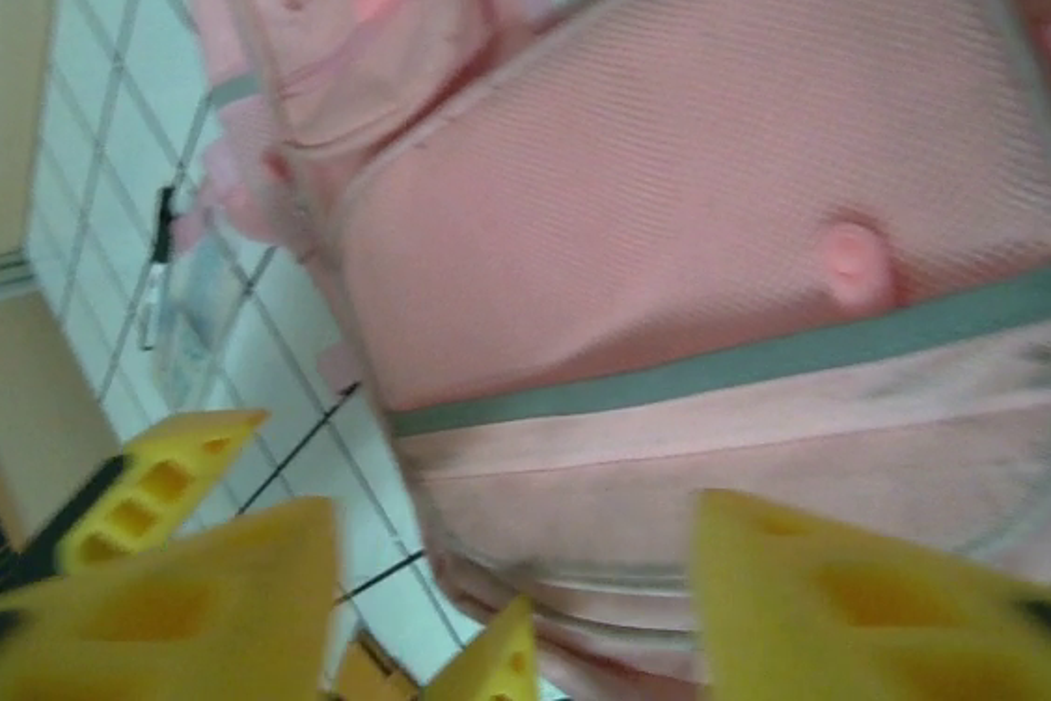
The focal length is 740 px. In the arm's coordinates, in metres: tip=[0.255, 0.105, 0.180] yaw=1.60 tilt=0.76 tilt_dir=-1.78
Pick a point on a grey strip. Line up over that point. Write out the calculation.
Grey strip: at (1040, 295)
Going straight down, the gripper lands at: (821, 308)
Gap right in the image ≈ 0.038 m
Gap up in the image ≈ 0.012 m
Image right, in the arm's axes = (cos(yaw), sin(yaw)) = (cos(1.60), sin(1.60)) = (-0.029, 1.000)
Image up, in the arm's axes = (-sin(yaw), cos(yaw)) = (-1.000, -0.029)
Move = gap right × image right + gap up × image up = 0.038 × (-0.029, 1.000) + 0.012 × (-1.000, -0.029) = (-0.013, 0.038) m
Goal = tip + move = (0.255, 0.105) + (-0.013, 0.038) = (0.242, 0.143) m
Length of the move = √((-0.013)² + 0.038²) = 0.040 m
Lined up to begin with (within 0.02 m)? 0.040 ≥ 0.02, so no
